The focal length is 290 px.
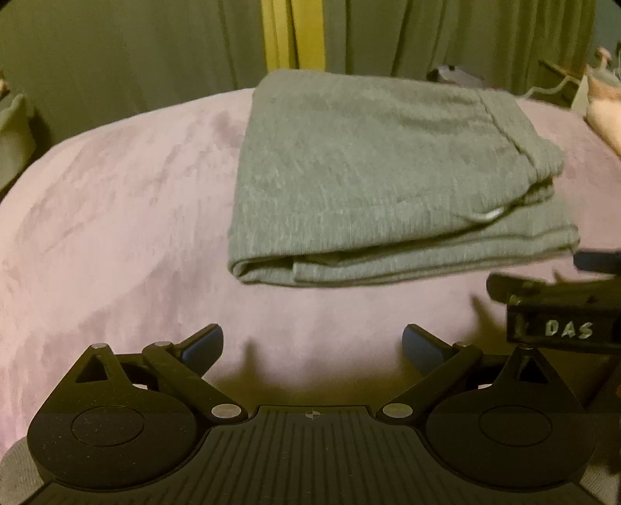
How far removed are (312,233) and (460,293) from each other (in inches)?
5.11

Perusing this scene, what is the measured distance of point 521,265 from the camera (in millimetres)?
218

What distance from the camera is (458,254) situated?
211 mm

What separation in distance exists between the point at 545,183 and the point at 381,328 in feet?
0.73

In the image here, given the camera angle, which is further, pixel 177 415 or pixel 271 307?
pixel 271 307

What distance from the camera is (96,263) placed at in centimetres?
24.0

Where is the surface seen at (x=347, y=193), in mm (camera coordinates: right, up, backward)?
(27, 49, -218)

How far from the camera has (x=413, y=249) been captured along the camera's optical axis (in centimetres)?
21.4

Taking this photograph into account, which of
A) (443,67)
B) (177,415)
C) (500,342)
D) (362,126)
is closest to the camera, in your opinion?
(177,415)

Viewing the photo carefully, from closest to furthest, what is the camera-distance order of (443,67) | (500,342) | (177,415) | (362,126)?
(177,415) < (500,342) < (362,126) < (443,67)

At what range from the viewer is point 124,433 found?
0.04m

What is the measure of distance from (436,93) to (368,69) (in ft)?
3.14

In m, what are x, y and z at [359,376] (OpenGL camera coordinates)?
(0.033, -0.081, -0.184)

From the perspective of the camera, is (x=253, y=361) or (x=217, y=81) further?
(x=217, y=81)

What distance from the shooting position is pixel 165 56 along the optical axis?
859mm

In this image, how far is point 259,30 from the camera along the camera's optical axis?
2.743 ft

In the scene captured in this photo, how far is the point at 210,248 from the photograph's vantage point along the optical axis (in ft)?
0.80

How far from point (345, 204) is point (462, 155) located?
0.436 ft

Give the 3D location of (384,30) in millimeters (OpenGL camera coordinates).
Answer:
(286, 903, -863)

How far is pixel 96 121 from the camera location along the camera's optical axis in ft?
3.35

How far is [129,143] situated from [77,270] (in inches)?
9.89

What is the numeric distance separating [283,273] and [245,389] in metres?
0.09
